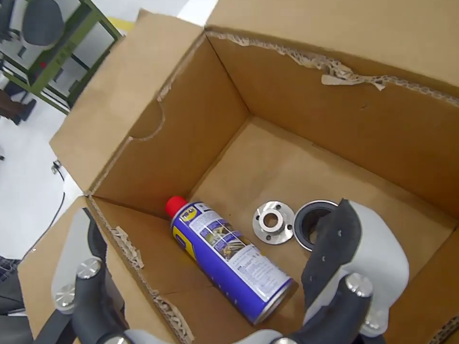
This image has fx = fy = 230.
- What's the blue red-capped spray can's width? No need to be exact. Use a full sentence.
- Measured across, the blue red-capped spray can comes to 0.06 m.
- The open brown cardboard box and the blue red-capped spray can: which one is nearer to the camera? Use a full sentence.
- Of the open brown cardboard box and the blue red-capped spray can, nearest the camera position is the open brown cardboard box.
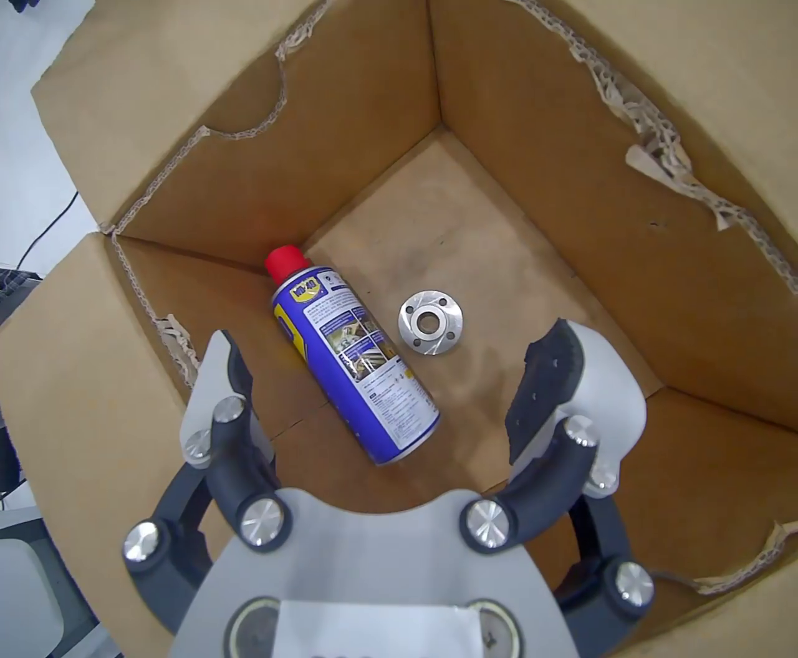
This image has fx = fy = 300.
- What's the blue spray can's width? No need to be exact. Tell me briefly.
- Measured across, the blue spray can comes to 0.06 m.
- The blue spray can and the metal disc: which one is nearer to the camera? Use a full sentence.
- Of the blue spray can and the metal disc, nearest the camera position is the blue spray can.
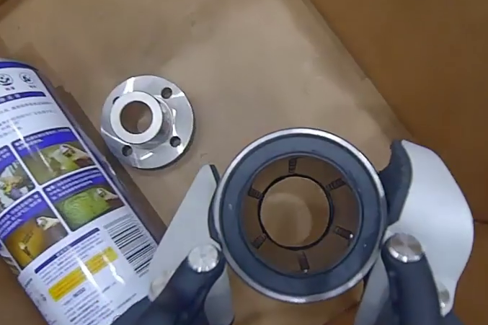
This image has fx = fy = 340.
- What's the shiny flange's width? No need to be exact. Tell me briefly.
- Measured across, the shiny flange comes to 0.06 m.
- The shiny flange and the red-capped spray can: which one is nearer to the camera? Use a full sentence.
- Of the shiny flange and the red-capped spray can, nearest the camera position is the red-capped spray can.
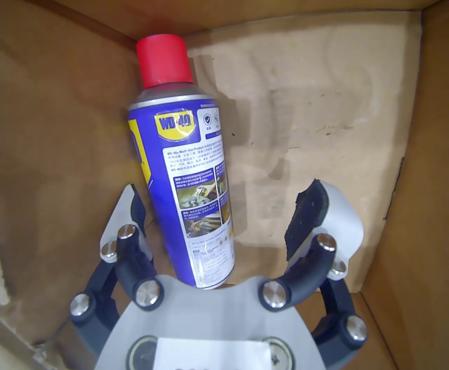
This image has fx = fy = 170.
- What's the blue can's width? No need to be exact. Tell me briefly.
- Measured across, the blue can comes to 0.06 m.
